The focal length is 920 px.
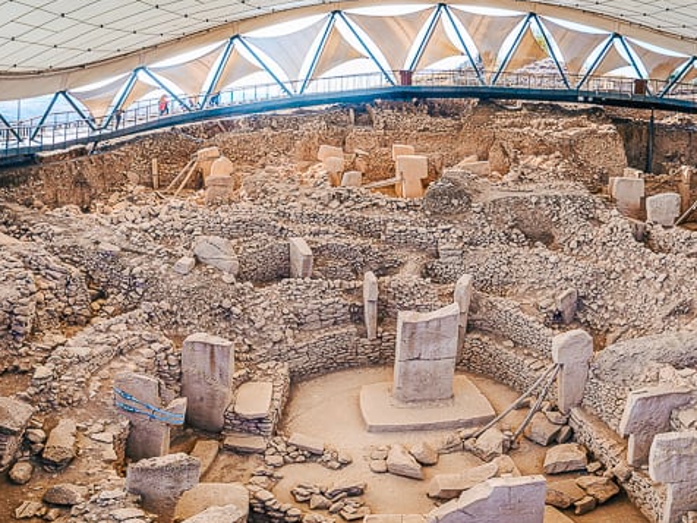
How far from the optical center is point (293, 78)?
24.6 m

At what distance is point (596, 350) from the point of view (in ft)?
50.0

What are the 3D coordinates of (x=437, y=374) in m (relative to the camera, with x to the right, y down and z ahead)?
(1.44, 1.83, 14.76)

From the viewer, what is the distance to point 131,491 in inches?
414

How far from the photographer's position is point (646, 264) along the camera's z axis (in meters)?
16.0

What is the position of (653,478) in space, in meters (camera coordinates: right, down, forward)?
(3.65, 2.59, 10.72)

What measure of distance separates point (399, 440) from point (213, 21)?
41.2 feet

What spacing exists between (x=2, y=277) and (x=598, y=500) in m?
9.37

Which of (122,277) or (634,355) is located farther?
(122,277)

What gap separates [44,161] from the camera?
20405 millimetres

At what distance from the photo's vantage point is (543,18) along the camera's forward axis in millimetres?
24607

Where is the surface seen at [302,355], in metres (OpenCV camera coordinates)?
(-0.80, 1.64, 16.08)

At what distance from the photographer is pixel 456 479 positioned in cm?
1227

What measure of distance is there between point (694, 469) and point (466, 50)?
1619 centimetres

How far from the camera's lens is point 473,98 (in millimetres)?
25813

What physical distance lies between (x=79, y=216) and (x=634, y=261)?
10517 millimetres

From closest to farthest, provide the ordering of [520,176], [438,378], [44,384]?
[44,384], [438,378], [520,176]

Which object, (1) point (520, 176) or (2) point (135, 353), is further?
(1) point (520, 176)

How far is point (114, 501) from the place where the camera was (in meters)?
9.86

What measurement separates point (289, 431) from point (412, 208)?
6892mm

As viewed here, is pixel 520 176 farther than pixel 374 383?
Yes

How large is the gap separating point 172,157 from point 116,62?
2.70 m

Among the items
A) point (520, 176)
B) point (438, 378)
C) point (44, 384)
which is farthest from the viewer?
point (520, 176)
